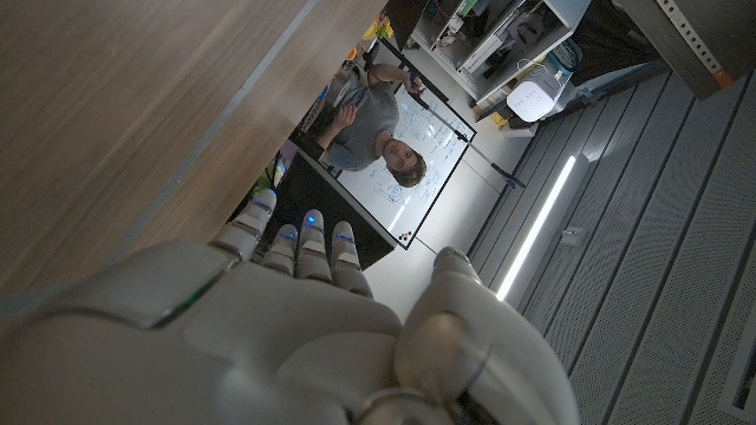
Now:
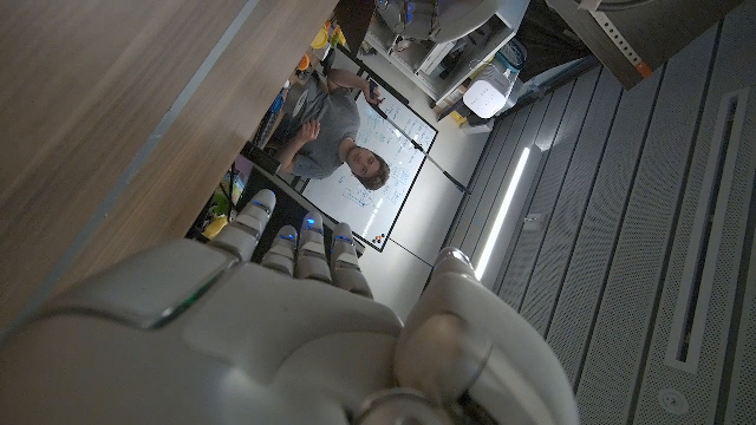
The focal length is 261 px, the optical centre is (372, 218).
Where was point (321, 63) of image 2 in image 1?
[365, 56]
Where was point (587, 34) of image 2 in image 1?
[658, 36]
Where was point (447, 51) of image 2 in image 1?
[494, 49]
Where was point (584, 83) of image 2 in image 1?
[646, 90]
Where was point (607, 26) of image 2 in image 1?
[684, 28]
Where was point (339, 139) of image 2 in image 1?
[377, 131]
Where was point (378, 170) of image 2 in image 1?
[415, 165]
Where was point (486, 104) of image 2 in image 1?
[531, 107]
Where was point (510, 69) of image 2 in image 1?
[563, 71]
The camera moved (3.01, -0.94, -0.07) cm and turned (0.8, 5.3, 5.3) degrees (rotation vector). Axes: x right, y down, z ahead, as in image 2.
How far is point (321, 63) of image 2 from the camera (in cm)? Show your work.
In image 1: (365, 56)
Lens distortion: small, but non-square pixels can throw off triangulation
Depth by eye ≈ 154.8 cm
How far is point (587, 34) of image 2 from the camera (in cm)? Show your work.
In image 1: (658, 36)
Lens distortion: small, but non-square pixels can throw off triangulation
Depth by eye ≈ 147.2 cm
